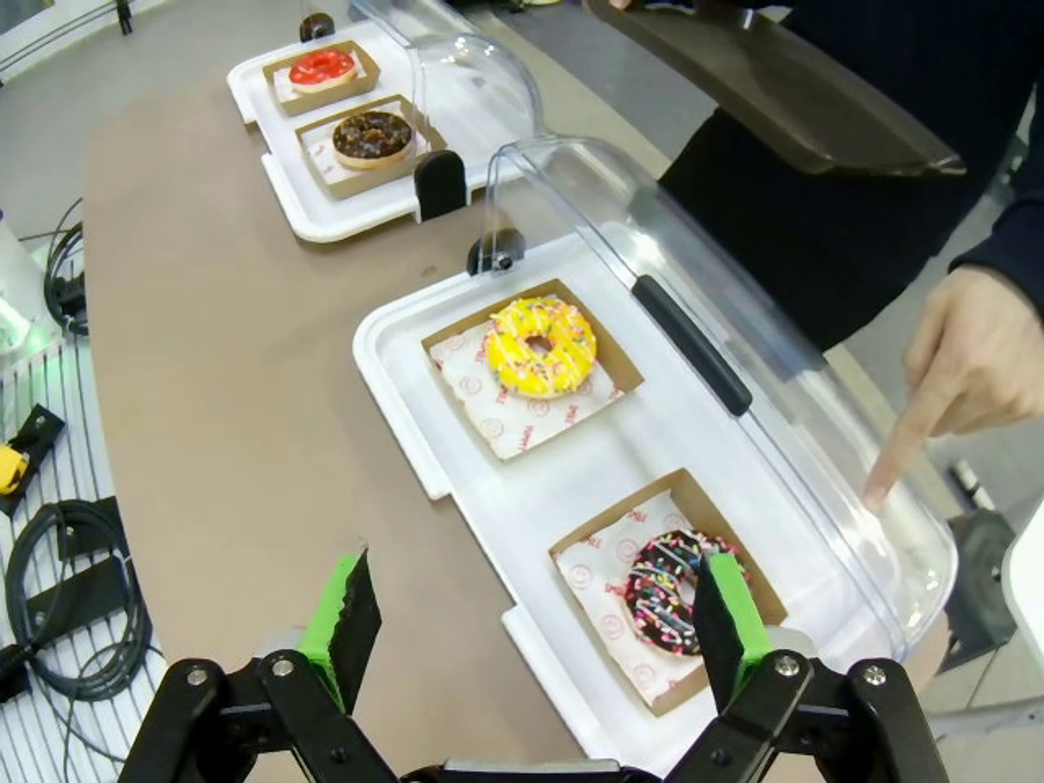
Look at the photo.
If this image were a map with north pointing down, which of the yellow donut seen at (539, 374) or the sprinkled donut seen at (669, 561) would lie further north?
Options: the yellow donut | the sprinkled donut
the sprinkled donut
With pixel rows counted downward from the top edge, which has the larger row number, the yellow donut seen at (539, 374) or the sprinkled donut seen at (669, 561)?
Options: the yellow donut | the sprinkled donut
the sprinkled donut
